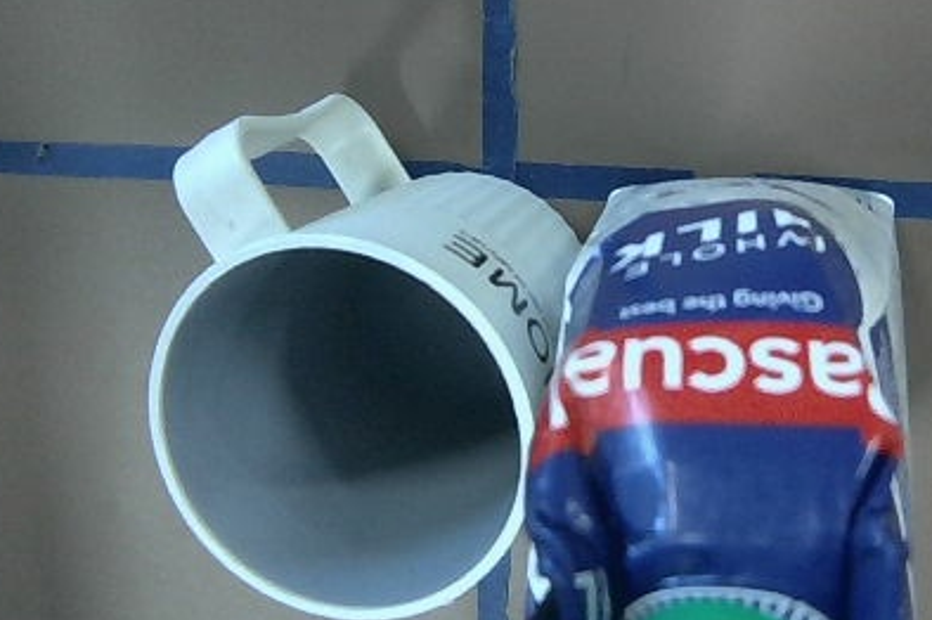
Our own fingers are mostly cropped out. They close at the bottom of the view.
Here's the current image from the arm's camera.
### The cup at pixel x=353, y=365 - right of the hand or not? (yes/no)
no

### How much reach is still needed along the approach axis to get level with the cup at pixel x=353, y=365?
about 13.4 cm

